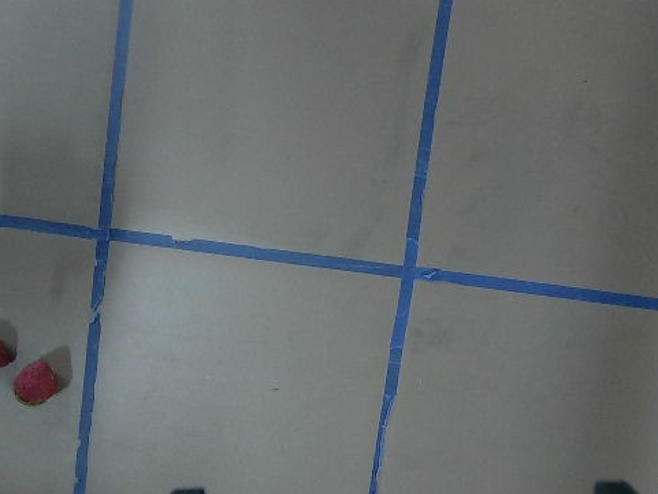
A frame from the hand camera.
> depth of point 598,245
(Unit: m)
About 0.497 m.
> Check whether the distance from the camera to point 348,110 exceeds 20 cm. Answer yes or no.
Yes.
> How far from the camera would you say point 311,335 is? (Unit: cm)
About 51.0 cm.
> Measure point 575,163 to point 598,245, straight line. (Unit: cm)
About 6.7 cm.
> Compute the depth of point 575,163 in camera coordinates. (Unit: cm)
About 49.3 cm.
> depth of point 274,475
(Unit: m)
About 0.519 m.
